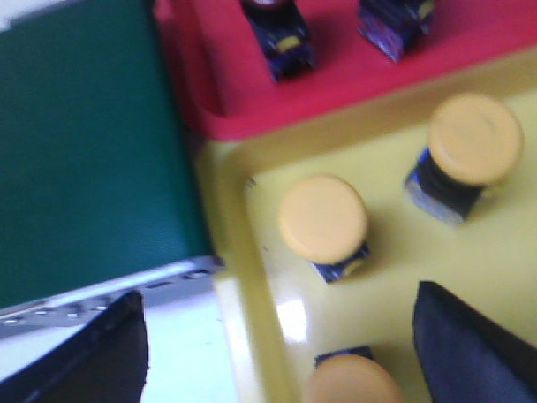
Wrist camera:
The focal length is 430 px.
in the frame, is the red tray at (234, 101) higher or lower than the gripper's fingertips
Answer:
In the frame, the red tray at (234, 101) appears higher than the gripper's fingertips.
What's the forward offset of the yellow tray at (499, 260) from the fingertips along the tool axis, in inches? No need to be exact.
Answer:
Looks like 5 inches.
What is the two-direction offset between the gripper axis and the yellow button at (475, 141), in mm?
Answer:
You'd move 80 millimeters right and 30 millimeters up.
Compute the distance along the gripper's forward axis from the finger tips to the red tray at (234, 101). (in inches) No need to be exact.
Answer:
8 inches more.
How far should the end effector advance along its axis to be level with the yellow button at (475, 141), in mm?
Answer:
83 millimeters ahead.
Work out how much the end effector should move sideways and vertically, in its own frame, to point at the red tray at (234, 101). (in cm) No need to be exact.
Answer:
Move the gripper 3 centimeters left and 3 centimeters up.
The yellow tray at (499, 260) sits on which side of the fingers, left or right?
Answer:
For the yellow tray at (499, 260), it's right.
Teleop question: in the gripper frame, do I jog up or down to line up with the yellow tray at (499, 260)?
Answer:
The gripper should go down.
